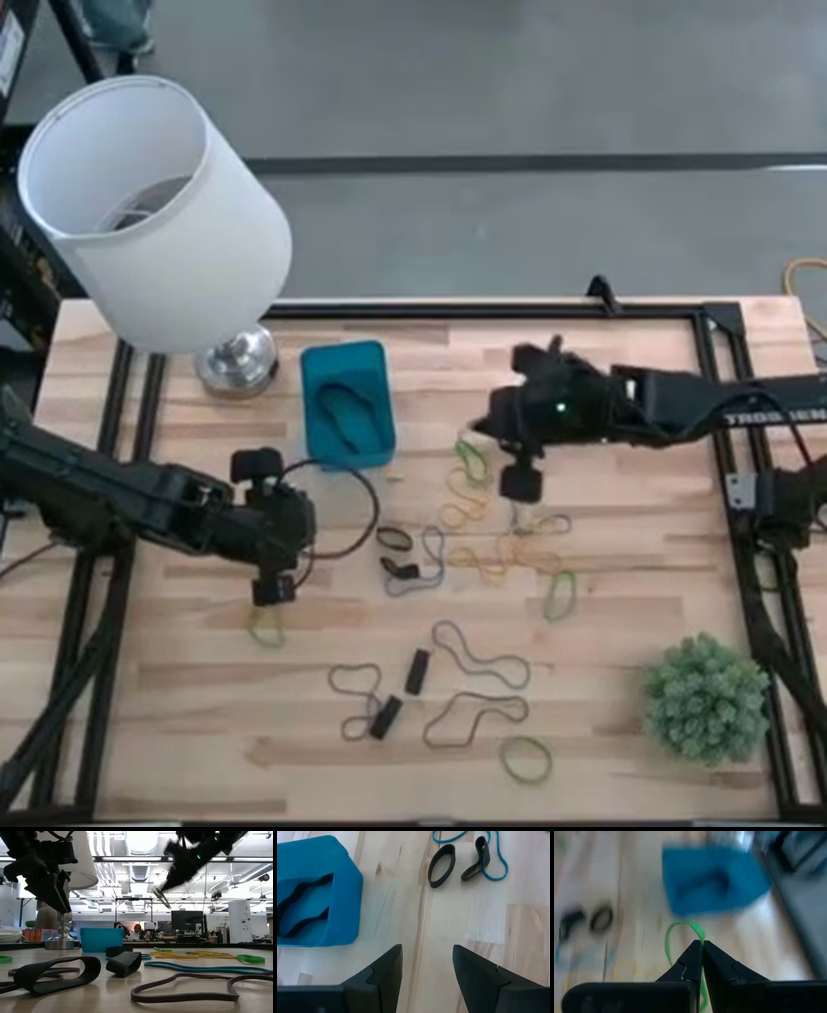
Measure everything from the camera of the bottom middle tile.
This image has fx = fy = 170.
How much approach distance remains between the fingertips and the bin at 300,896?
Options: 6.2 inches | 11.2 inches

6.2 inches

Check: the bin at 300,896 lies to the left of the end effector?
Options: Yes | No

Yes

